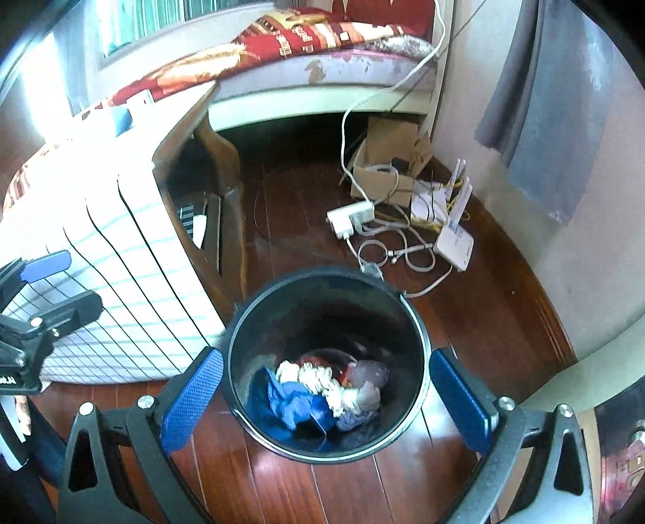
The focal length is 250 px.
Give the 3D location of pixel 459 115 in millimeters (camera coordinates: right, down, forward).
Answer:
(465, -566, 624)

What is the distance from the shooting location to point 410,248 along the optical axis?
658 mm

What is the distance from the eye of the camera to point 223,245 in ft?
1.872

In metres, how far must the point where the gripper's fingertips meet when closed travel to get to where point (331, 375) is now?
0.353

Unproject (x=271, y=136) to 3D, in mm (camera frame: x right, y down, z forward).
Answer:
(-219, -572, 862)

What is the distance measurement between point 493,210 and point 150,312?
2.935ft

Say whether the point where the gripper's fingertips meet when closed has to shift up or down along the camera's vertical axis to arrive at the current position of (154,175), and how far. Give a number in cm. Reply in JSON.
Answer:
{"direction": "up", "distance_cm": 12.2}

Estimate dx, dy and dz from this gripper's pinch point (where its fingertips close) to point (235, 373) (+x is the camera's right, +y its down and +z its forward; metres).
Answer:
(-0.108, 0.076, 0.136)

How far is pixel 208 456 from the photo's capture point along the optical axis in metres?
0.370

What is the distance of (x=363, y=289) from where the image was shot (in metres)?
0.331

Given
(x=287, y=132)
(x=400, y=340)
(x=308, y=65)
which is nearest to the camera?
(x=400, y=340)

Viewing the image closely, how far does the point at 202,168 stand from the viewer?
0.618 metres

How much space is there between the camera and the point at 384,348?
371 mm

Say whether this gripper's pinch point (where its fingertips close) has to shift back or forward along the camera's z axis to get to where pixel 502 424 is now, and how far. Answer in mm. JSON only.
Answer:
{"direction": "back", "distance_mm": 76}

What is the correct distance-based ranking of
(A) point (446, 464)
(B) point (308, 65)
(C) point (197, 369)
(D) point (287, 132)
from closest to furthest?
(C) point (197, 369) → (A) point (446, 464) → (B) point (308, 65) → (D) point (287, 132)

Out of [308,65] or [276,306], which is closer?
[276,306]

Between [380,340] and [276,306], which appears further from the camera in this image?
[380,340]

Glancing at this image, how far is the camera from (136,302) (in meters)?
0.245

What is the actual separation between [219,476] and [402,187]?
2.953ft

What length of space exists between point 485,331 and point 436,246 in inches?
10.19

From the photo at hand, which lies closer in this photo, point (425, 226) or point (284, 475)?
point (284, 475)

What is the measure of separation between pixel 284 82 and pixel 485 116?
545 mm

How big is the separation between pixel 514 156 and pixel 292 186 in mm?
707

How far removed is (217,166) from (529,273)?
94.6cm

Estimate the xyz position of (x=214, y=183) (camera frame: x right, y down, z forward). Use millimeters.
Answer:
(-338, -288, 659)

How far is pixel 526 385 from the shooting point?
0.425 m

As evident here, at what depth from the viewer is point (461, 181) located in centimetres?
73.4
